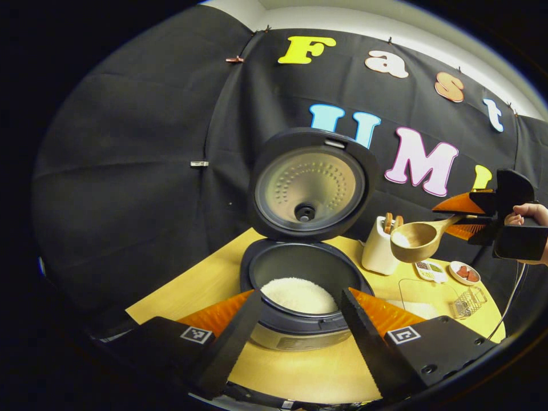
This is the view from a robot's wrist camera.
Q: At what distance from the camera does the rice cooker at x=302, y=328 appear?
[A] 180 mm
[B] 98 mm
A: A
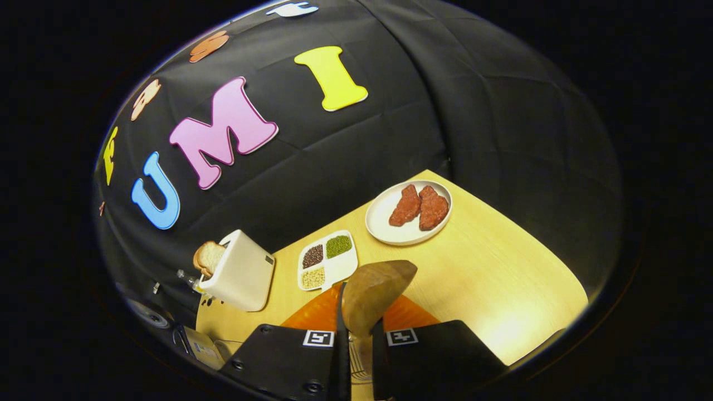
Q: At what distance from the camera does the spoon at x=376, y=289 appear?
[A] 53 mm
[B] 82 mm
A: B
